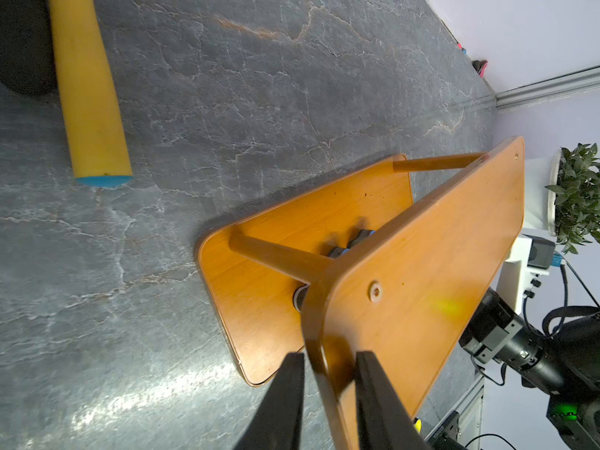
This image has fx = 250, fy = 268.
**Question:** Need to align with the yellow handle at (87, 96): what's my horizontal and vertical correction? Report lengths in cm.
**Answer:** Go 12.2 centimeters left and 8.4 centimeters up.

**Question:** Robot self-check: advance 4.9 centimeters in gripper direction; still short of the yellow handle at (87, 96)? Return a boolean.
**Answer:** true

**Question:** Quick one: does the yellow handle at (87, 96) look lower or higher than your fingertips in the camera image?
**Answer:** In the camera image, the yellow handle at (87, 96) appears higher than the fingertips.

